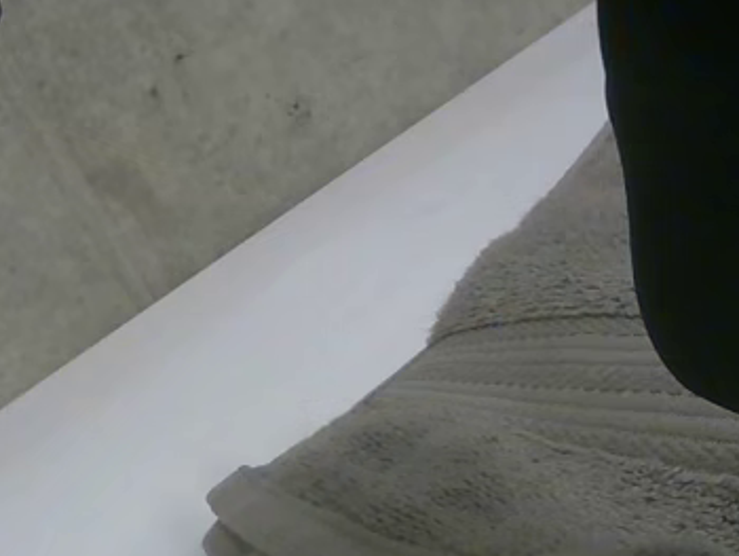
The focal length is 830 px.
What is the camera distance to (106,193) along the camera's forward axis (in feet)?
2.21

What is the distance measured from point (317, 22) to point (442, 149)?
177 millimetres

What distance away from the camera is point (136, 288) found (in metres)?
0.69

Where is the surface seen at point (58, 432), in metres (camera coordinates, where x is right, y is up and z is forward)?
(-0.211, -0.104, 0.549)

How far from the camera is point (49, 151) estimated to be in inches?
25.51

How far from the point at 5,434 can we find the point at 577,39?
64.8cm

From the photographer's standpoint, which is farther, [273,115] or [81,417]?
[273,115]

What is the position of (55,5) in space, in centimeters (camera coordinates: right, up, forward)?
(-25.5, 22.2, 64.5)

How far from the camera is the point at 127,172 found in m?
0.68

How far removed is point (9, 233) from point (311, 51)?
1.048 ft

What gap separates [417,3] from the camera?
2.706 ft

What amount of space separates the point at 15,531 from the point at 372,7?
0.57 meters

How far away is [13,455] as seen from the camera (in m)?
0.55

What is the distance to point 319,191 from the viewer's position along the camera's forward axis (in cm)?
76.1

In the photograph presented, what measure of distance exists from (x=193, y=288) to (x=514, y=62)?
1.382 feet

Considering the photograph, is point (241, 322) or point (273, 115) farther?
point (273, 115)

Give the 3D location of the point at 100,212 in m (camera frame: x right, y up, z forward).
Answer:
(-0.224, 0.054, 0.672)

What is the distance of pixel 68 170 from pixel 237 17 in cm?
20.6

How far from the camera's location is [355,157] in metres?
0.79

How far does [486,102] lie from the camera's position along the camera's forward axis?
78.8cm
